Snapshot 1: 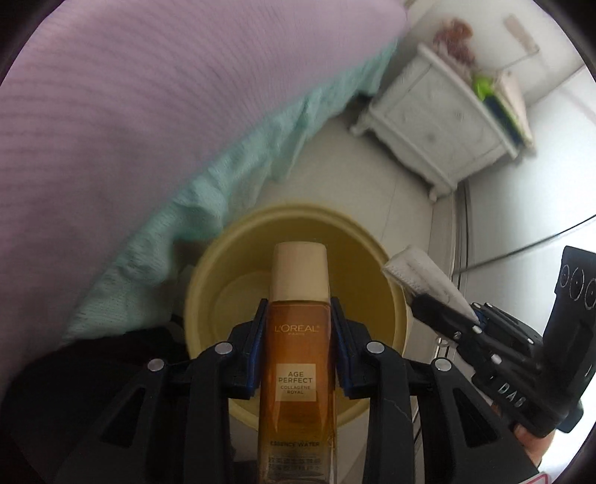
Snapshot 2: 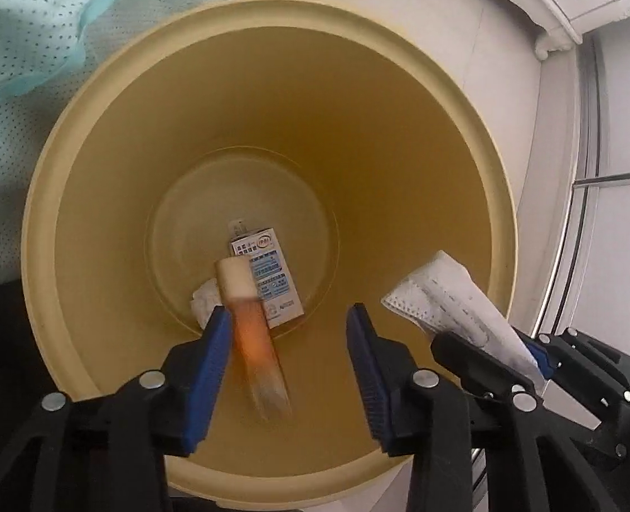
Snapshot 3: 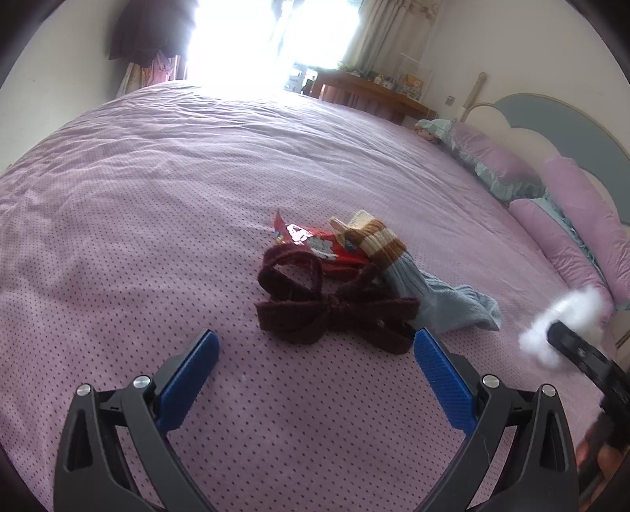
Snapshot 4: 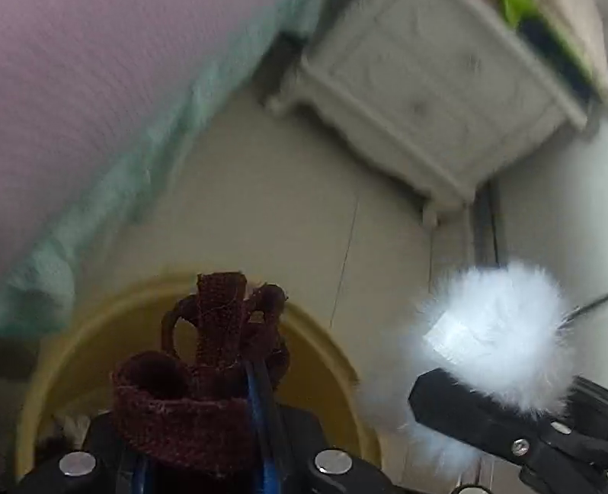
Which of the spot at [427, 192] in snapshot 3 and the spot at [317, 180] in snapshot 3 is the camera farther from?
The spot at [427, 192] in snapshot 3, by depth.
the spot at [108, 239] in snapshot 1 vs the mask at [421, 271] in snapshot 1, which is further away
The more distant is the mask at [421, 271] in snapshot 1.
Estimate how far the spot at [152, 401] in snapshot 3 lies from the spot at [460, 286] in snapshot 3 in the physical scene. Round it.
Best guess: 25 centimeters.
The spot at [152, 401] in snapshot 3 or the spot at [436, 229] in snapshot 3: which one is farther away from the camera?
The spot at [436, 229] in snapshot 3 is farther.
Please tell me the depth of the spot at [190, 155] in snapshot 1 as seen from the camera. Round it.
About 11 centimeters from the camera.
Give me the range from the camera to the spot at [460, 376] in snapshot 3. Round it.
About 7 centimeters from the camera.
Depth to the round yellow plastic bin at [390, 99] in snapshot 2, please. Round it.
About 21 centimeters from the camera.
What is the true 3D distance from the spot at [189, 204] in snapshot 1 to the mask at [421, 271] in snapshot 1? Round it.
About 17 centimeters.
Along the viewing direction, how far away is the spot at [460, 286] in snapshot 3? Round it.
Somewhere near 20 centimeters.
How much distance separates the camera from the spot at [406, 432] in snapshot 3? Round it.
Depth: 10 centimeters.
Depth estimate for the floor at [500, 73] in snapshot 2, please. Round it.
56 centimeters from the camera.
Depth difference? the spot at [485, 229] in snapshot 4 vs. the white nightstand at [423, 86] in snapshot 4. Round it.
Depth difference is 14 centimeters.
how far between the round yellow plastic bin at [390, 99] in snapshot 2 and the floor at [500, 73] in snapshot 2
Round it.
approx 56 centimeters
